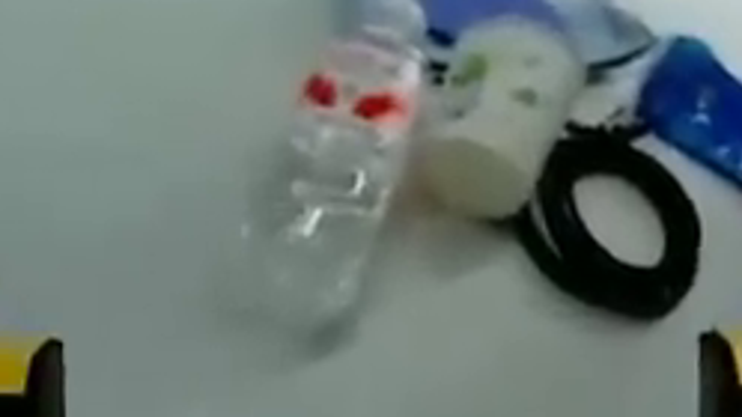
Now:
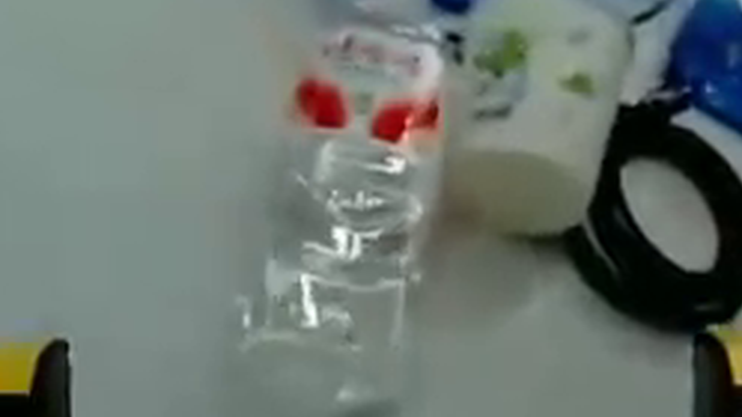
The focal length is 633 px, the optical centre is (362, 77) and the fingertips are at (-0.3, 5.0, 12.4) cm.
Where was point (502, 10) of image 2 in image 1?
[478, 41]
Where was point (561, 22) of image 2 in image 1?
[522, 50]
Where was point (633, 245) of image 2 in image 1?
[578, 237]
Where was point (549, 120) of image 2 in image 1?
[496, 121]
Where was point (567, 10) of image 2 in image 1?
[532, 42]
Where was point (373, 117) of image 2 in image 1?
[355, 104]
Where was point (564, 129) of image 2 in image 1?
[507, 128]
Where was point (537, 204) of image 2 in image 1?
[483, 188]
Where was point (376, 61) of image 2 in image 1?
[366, 65]
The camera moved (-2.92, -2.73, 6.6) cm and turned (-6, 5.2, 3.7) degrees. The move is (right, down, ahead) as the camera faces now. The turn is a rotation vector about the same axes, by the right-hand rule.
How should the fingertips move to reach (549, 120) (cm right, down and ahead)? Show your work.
Same point in image 1: (496, 121)
Lens distortion: small
Corrected for the turn = (496, 121) rotated by (6, -5.2, -3.7) degrees = (437, 48)
Shift in x = 437 - 549 = -112 px
Pixels from centre = 437 - 362 = 75 px
Depth = (focal length × move right - pixels from centre × move ahead) / shift = (633 × (-2.92) - 75 × 6.6) / (-112) = (-1848.36 - 495) / (-112) = -2343.36 / (-112) = 20.9 cm
Right of the camera ≈ 6.4 cm
Down from the camera ≈ 1.5 cm
Offset = (right, down, depth) - fingertips = (6.4, 1.5, 20.9) - (-0.3, 5.0, 12.4) = (6.7, -3.5, 8.5) cm
Between the fingers? no
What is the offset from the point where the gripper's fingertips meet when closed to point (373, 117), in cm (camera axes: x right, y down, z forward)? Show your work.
Same point in image 1: (355, 104)
Lens distortion: small
Corrected for the turn = (355, 104) rotated by (6, -5.2, -3.7) degrees = (297, 40)
Shift in y = 40 - 117 = -77 px
Pixels from centre = 40 - 77 = -37 px
Depth = (focal length × move down - pixels from centre × move ahead) / shift = (633 × (-2.73) - (-37) × 6.6) / (-77) = (-1728.09 - (-244.2)) / (-77) = -1483.89 / (-77) = 19.3 cm
Right of the camera = (x - centre x) × depth / focal length = (373 - 362) × 19.3 / 633 = 0.3 cm
Down from the camera = (y - centre y) × depth / focal length = (117 - 77) × 19.3 / 633 = 1.2 cm
Offset = (right, down, depth) - fingertips = (0.3, 1.2, 19.3) - (-0.3, 5.0, 12.4) = (0.6, -3.8, 6.9) cm
Between the fingers? no
